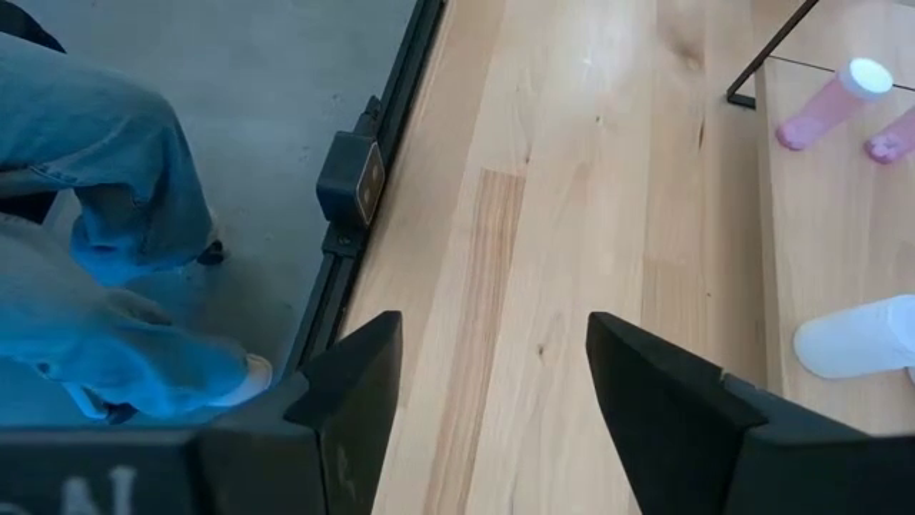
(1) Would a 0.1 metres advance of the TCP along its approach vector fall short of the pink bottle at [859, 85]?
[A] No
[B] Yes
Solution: B
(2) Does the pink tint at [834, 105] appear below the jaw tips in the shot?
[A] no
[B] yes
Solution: A
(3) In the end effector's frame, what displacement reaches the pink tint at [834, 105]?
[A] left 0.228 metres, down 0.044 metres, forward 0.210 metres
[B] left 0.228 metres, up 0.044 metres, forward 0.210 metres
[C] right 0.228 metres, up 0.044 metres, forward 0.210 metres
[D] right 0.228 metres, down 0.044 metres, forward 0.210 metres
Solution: C
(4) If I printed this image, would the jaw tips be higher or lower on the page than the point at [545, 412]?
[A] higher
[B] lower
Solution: A
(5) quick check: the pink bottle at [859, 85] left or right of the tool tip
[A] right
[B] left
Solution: A
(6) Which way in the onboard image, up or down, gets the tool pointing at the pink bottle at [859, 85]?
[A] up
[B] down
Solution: A
